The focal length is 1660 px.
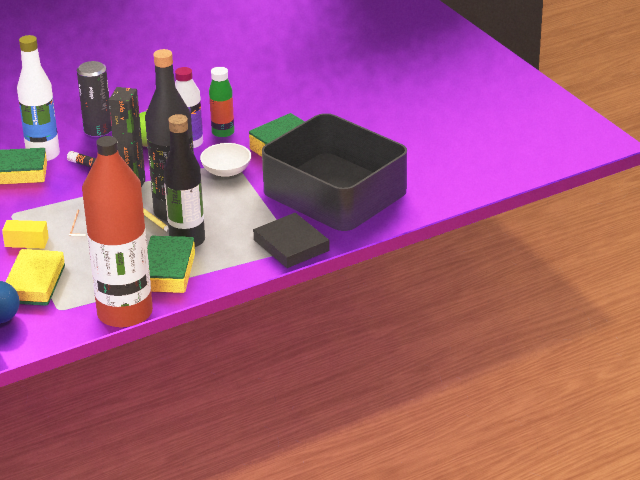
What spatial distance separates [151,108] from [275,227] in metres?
0.283

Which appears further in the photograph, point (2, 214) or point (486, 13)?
point (486, 13)

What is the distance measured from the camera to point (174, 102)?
2.705m

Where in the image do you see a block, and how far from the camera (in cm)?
(25,234), 274.3 cm

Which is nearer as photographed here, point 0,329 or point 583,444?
point 0,329

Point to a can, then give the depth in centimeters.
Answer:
(94, 98), 299.5 centimeters

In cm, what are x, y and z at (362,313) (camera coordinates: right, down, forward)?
(9.3, 16.0, 362.4)

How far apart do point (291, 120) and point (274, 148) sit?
0.494 feet

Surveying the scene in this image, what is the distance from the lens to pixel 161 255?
8.775ft

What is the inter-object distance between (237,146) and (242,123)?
0.127 m

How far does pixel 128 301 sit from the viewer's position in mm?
2551

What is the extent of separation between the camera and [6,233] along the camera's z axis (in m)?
2.746

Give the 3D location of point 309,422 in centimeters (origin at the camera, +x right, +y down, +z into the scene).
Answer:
(-2.1, 36.6, 333.2)

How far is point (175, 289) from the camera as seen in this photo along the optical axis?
2.642 meters

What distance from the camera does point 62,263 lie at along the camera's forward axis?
106.14 inches

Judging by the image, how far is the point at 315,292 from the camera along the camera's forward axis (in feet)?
12.107

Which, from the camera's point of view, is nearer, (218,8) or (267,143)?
(267,143)

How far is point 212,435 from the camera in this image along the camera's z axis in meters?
3.305

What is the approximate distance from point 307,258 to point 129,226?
35.6cm
